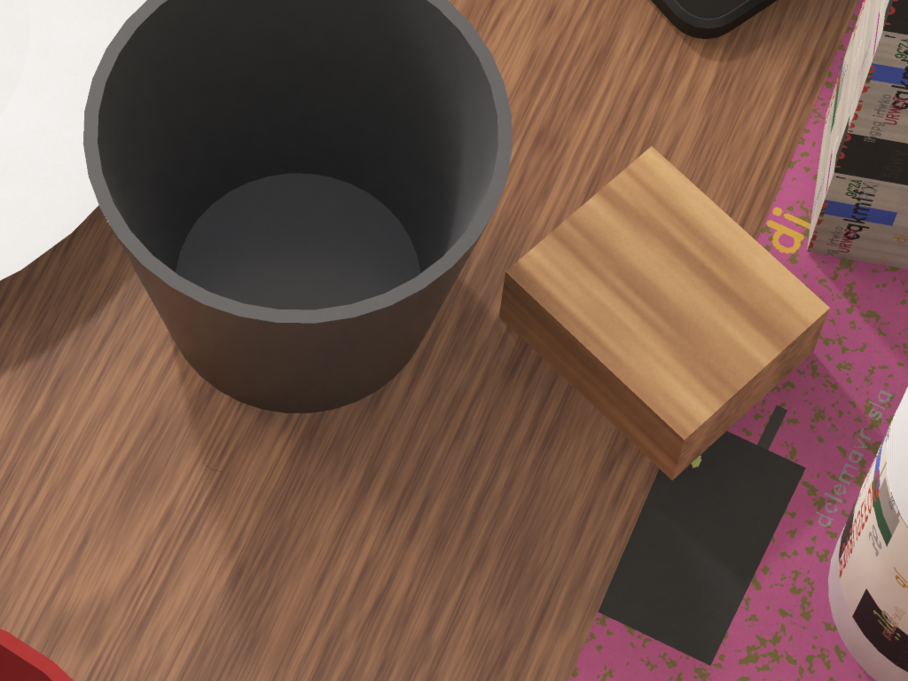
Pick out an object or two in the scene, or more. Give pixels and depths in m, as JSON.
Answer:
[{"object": "block", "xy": [661, 311], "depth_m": 0.679}]

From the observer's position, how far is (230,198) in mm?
708

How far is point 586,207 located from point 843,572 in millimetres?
102

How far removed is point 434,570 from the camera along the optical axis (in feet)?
2.218

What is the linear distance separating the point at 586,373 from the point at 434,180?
0.056 metres

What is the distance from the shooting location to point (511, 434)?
2.266 feet

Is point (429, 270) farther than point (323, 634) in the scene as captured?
No

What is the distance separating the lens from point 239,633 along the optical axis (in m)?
0.668

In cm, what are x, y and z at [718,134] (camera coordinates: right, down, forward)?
(6.4, -5.0, 72.6)

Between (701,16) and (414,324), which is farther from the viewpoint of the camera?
(701,16)

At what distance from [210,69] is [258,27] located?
1.5 cm

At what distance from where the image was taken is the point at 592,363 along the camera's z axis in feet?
2.224

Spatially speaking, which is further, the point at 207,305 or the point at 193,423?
the point at 193,423

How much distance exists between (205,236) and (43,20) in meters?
0.069

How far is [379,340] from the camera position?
0.643 meters

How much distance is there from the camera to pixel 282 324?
0.616 meters

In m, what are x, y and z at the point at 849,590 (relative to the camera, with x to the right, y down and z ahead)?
(0.086, 0.054, 0.656)

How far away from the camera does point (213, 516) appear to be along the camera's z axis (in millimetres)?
679
